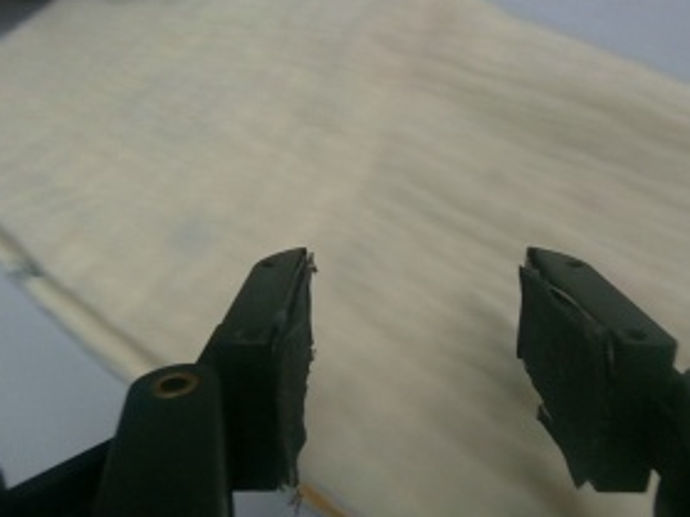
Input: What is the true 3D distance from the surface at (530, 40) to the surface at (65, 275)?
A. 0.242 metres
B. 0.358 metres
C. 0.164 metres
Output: C
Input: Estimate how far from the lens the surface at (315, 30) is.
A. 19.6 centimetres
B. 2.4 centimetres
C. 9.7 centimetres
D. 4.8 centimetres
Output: A
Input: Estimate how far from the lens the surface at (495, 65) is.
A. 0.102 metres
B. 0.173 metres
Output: B
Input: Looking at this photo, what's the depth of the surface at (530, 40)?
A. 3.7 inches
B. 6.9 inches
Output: B
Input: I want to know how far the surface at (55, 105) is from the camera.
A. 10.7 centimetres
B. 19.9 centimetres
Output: B
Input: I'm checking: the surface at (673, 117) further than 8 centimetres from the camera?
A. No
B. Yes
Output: B
